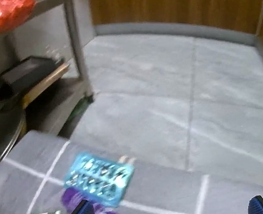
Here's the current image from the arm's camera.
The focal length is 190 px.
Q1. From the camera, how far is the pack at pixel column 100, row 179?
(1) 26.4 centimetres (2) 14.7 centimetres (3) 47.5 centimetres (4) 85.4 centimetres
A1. (1) 26.4 centimetres

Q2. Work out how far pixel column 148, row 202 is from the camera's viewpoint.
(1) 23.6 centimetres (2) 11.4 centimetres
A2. (1) 23.6 centimetres

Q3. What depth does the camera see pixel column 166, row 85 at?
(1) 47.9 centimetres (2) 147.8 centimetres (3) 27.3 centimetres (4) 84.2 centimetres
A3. (4) 84.2 centimetres

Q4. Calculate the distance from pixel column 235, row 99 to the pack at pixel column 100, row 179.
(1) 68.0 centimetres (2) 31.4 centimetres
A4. (1) 68.0 centimetres

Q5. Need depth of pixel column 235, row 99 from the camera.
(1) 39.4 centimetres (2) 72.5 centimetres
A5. (2) 72.5 centimetres

